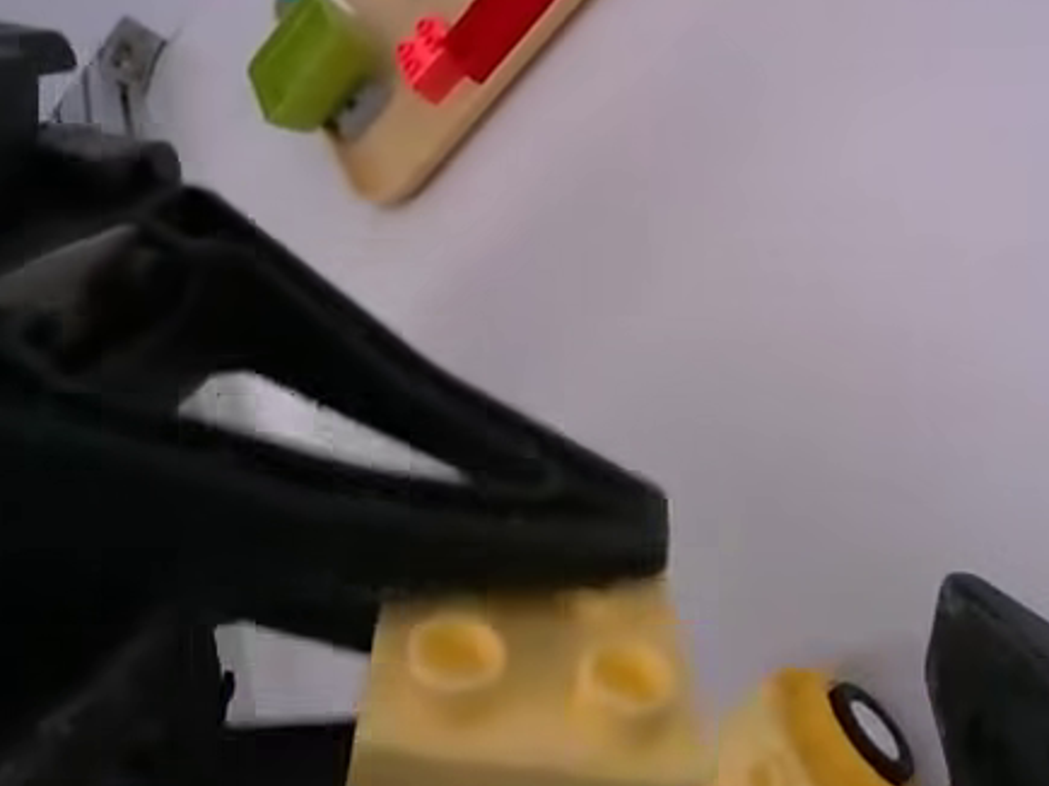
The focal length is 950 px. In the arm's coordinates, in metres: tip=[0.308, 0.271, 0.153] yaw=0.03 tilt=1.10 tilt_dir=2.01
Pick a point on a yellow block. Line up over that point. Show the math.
Yellow block: at (526, 738)
Going straight down, the gripper lands at: (574, 635)
Gap right in the image ≈ 0.005 m (measured in the arm's xy plane; from this camera angle, the point appears left of the landing spot)
Gap up in the image ≈ -0.010 m
Image right, in the arm's axes = (cos(yaw), sin(yaw)) = (cos(0.03), sin(0.03)) = (1.000, 0.030)
Image up, in the arm's axes = (-sin(yaw), cos(yaw)) = (-0.030, 1.000)
Move = gap right × image right + gap up × image up = 0.005 × (1.000, 0.030) + (-0.010) × (-0.030, 1.000) = (0.005, -0.010) m
Target = tip + move = (0.308, 0.271) + (0.005, -0.010) = (0.313, 0.261) m
Length of the move = √(0.005² + (-0.010)²) = 0.011 m
Lined up to begin with (within 0.02 m)? 0.011 < 0.02, so yes
